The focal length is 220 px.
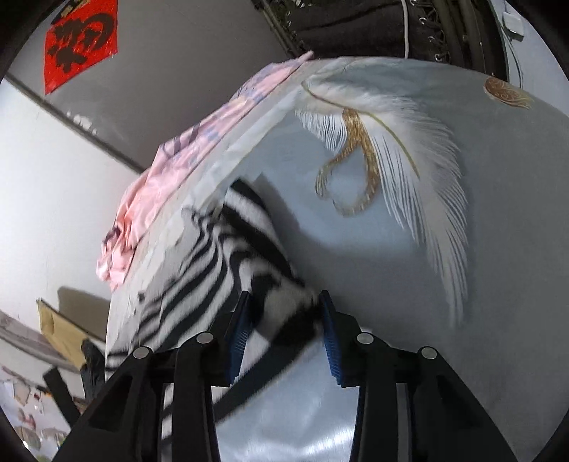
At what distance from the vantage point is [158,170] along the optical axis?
0.510m

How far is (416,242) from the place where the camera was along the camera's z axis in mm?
107

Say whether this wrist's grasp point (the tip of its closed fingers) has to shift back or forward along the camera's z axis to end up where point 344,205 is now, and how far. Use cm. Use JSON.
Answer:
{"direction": "forward", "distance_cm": 2.0}

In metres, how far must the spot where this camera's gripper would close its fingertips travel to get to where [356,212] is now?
0.074

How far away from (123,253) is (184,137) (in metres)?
0.386

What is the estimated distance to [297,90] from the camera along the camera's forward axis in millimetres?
300

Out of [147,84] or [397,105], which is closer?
[397,105]

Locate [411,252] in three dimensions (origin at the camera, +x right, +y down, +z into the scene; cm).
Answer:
(7.0, 0.6, 10.7)

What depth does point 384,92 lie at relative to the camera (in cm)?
16.9

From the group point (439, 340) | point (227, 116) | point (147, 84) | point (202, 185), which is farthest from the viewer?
point (147, 84)

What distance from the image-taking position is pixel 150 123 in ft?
1.919

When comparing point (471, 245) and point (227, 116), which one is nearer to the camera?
point (471, 245)

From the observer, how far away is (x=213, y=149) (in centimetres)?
41.6

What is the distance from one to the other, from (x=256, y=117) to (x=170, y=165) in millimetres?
282

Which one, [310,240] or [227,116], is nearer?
[310,240]

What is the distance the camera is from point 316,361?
4.37 inches

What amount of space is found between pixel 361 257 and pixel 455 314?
0.066 metres

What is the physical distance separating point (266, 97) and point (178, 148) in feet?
0.930

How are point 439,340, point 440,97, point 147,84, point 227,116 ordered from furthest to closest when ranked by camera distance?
point 147,84, point 227,116, point 440,97, point 439,340

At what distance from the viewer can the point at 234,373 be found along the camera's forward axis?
72mm

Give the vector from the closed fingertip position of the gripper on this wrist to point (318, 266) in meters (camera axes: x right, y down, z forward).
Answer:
(0.021, -0.020, 0.013)

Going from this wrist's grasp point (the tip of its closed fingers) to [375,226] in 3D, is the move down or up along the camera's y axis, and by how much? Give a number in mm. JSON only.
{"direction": "up", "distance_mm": 46}

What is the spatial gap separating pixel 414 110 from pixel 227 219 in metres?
0.195

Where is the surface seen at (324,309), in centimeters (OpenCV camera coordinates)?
(1.9, 3.3, 10.3)

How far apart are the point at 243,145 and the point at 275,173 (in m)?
0.134

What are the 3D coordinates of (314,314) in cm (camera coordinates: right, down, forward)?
(1.7, 4.2, 11.8)

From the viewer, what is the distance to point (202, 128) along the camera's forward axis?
18.46 inches
